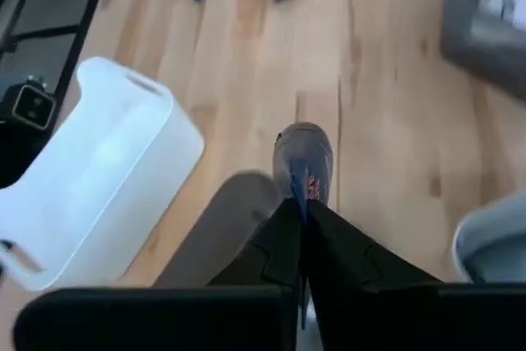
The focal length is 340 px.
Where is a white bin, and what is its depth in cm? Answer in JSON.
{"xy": [88, 172], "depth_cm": 39.1}
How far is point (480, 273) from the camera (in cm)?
21.6
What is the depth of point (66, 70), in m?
0.47
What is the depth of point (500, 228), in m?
0.22
